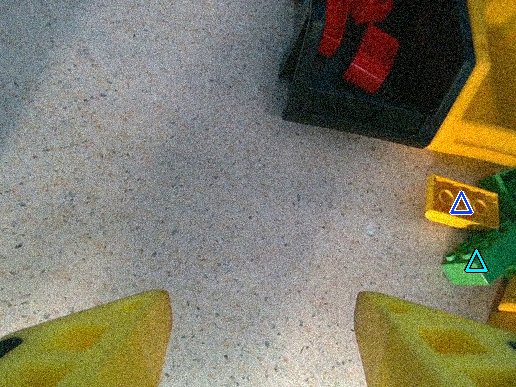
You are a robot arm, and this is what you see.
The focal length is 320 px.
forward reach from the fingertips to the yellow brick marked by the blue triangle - 15.9 cm
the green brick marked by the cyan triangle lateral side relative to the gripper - Right
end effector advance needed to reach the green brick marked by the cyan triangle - 11.6 cm
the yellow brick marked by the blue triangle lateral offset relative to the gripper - Right by 16.2 cm
